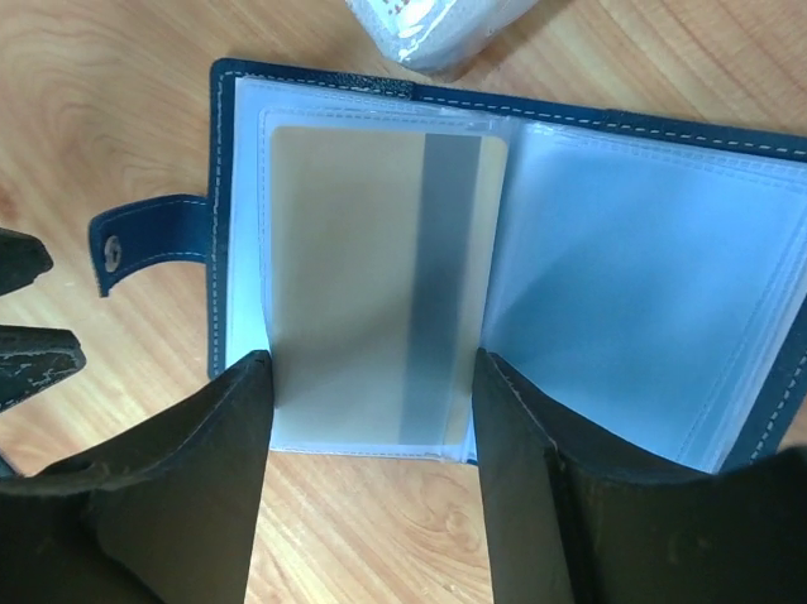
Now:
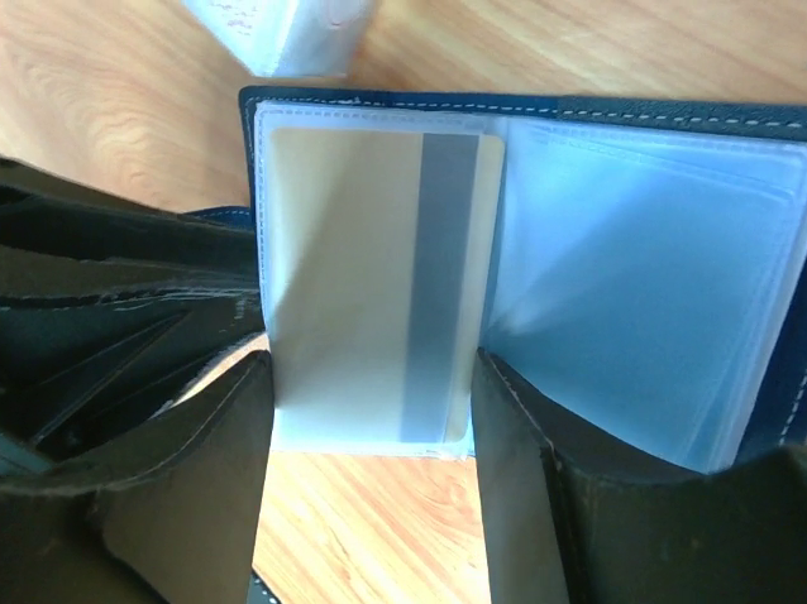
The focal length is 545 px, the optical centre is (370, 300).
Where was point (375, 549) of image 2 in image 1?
[326, 573]
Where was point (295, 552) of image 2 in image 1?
hidden
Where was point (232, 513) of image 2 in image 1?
on the gripper
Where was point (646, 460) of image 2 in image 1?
on the gripper
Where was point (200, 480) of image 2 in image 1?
on the gripper
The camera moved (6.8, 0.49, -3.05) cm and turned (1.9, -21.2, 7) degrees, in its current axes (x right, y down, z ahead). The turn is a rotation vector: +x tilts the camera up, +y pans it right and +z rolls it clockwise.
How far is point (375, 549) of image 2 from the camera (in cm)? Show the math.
Match in image 1: (326, 573)
Lens distortion: small
Corrected for the turn = (326, 573) rotated by (-1.9, 21.2, -7) degrees = (571, 602)
Parallax in x = 571 - 375 = 196 px
Pixels from centre = 571 - 370 = 201 px
Depth = (focal length · move right - pixels from centre · move ahead) / parallax = (545 · 6.8 - 201 · (-3.05)) / 196 = (3706 - (-613.05)) / 196 = 4319.05 / 196 = 22.0 cm
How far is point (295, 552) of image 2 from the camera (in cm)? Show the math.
Match in image 1: hidden, so can't triangulate
Depth ≈ 26.2 cm
